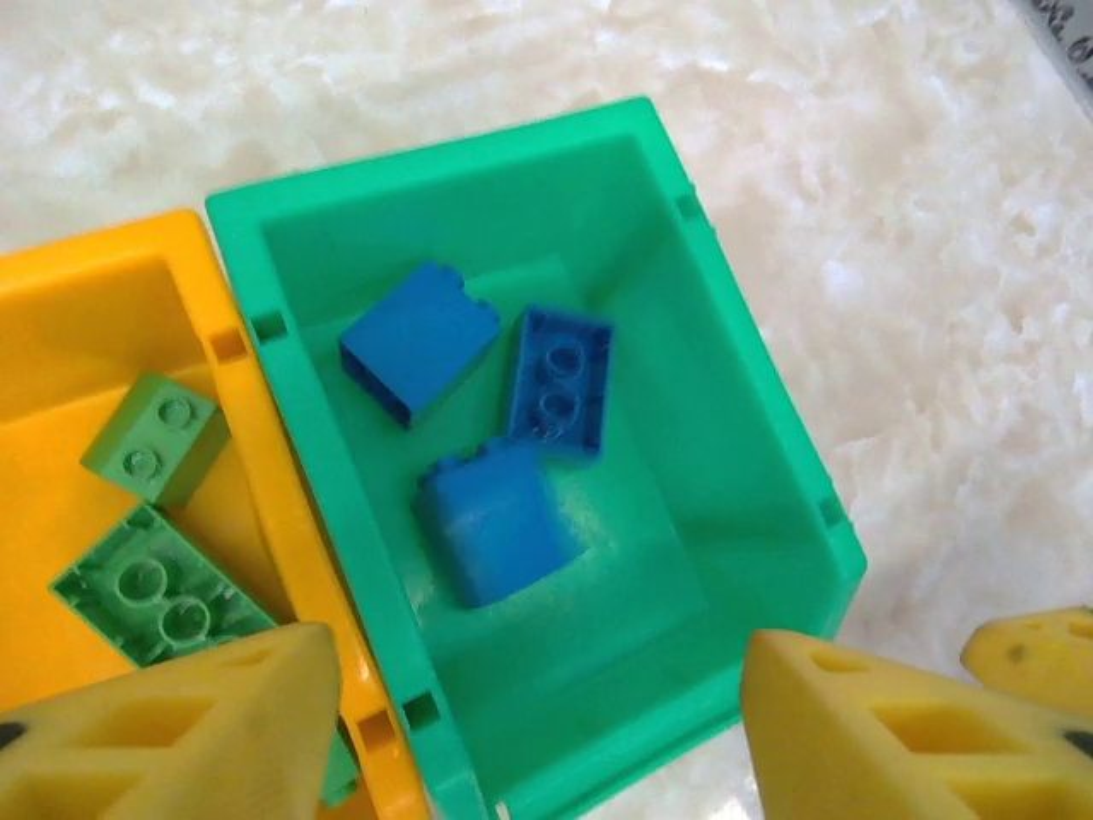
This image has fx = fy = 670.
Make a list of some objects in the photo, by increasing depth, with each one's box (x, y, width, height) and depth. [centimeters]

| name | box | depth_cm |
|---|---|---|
| yellow plastic object | [0, 212, 427, 606] | 15.8 |
| green toy brick | [80, 372, 149, 134] | 18.3 |
| green toy brick | [51, 504, 306, 302] | 18.5 |
| yellow plastic object | [961, 608, 132, 113] | 18.6 |
| blue toy brick | [418, 439, 159, 167] | 19.4 |
| blue toy brick | [340, 263, 160, 164] | 20.1 |
| green plastic bin | [207, 99, 659, 719] | 21.8 |
| blue toy brick | [509, 308, 104, 150] | 22.0 |

